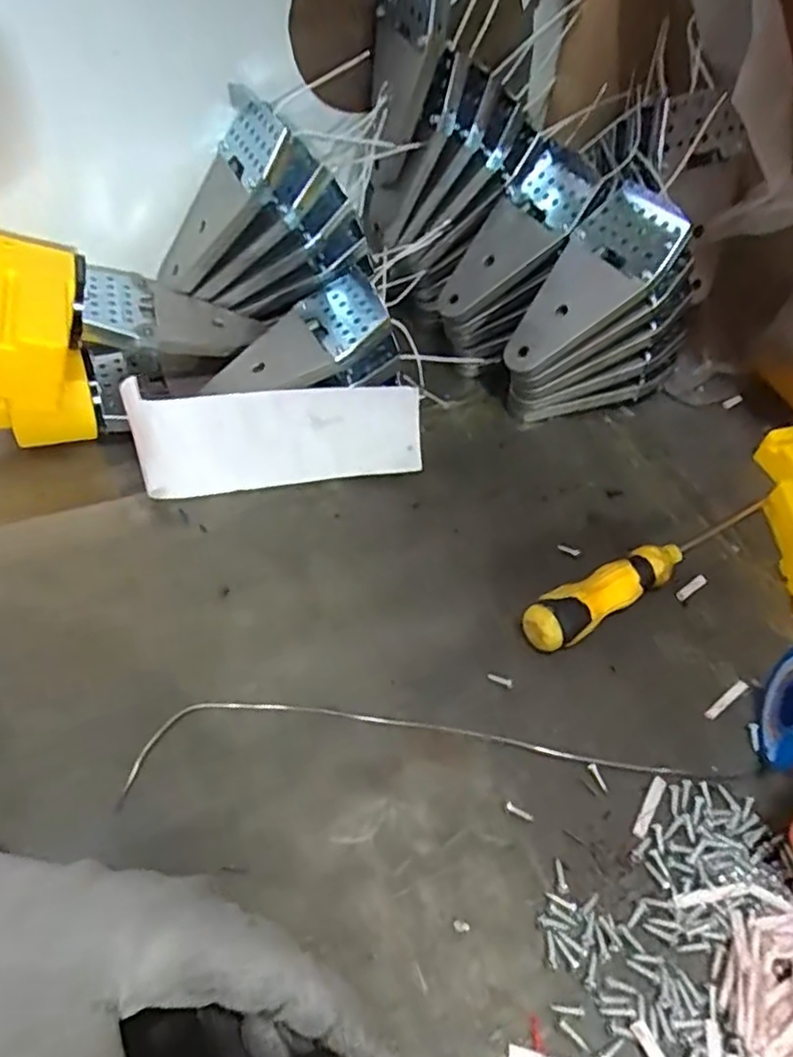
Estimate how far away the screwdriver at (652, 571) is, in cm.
41.4
